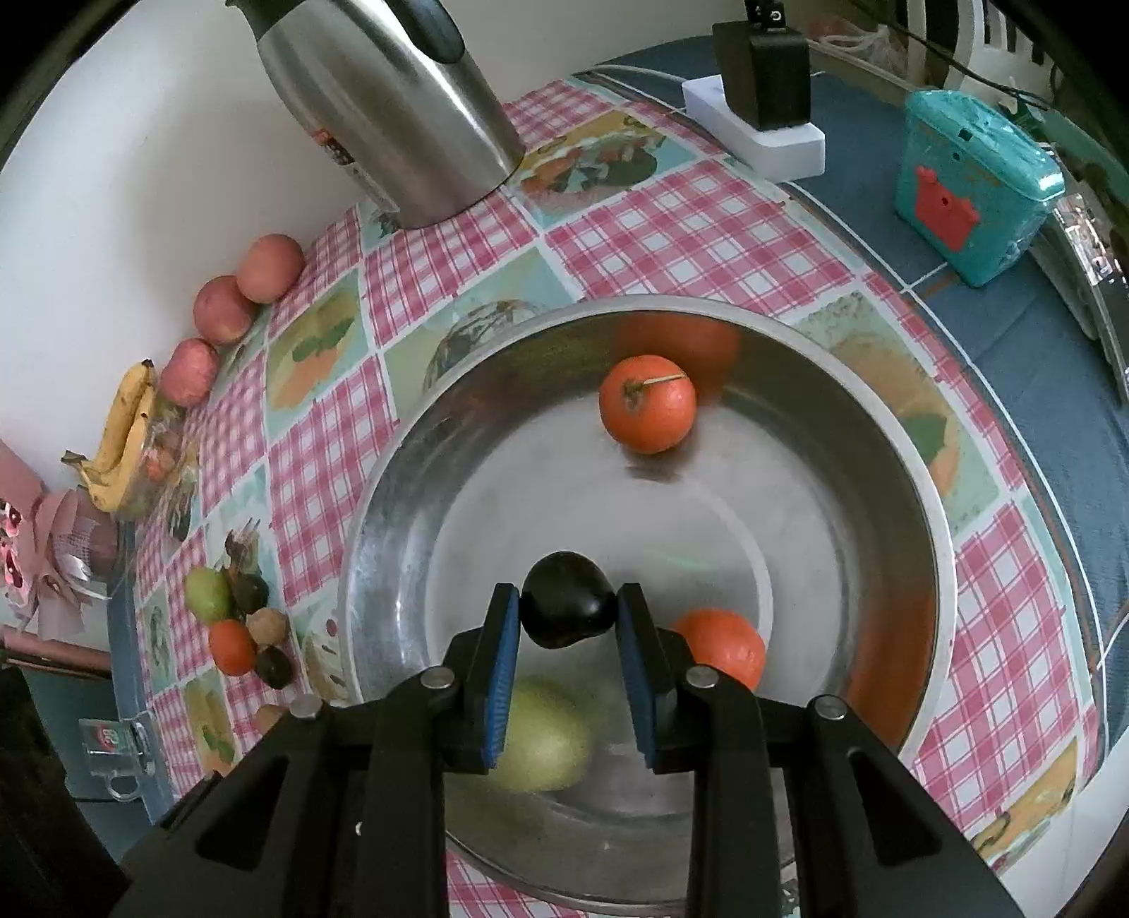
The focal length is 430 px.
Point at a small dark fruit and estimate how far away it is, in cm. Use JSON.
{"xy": [566, 606], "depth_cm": 11.3}
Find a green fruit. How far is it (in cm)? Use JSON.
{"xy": [205, 587], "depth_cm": 22.4}
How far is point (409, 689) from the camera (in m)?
0.07
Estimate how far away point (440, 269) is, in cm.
24.3
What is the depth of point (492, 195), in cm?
25.6
